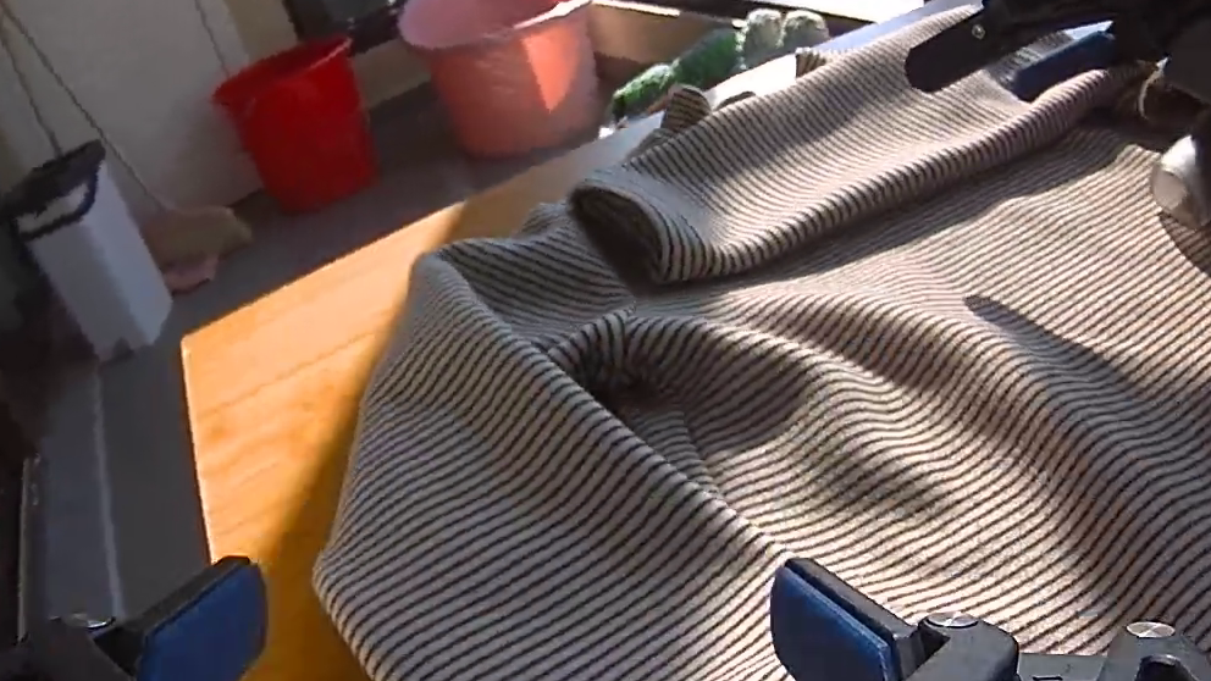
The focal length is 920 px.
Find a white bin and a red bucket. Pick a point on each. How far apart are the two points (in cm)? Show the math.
White bin: pixel (73, 216), depth ~ 158.2 cm
Red bucket: pixel (298, 106), depth ~ 192.5 cm
Difference across the image ~ 45.6 cm
Depth difference = 192.5 - 158.2 = 34.3 cm
Total distance = sqrt(difference across the image**2 + depth difference**2) = sqrt(45.6**2 + 34.3**2) = 57.1 cm
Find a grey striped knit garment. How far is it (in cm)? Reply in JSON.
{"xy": [901, 338], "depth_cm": 26.2}
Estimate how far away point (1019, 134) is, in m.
0.340
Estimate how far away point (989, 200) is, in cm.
33.1
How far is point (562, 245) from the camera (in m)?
0.350
